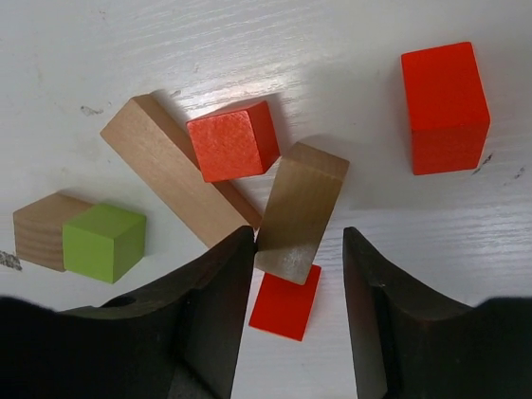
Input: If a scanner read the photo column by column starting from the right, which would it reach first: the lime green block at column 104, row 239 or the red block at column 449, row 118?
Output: the red block
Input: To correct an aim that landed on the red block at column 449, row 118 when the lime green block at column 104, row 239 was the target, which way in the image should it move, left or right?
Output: left
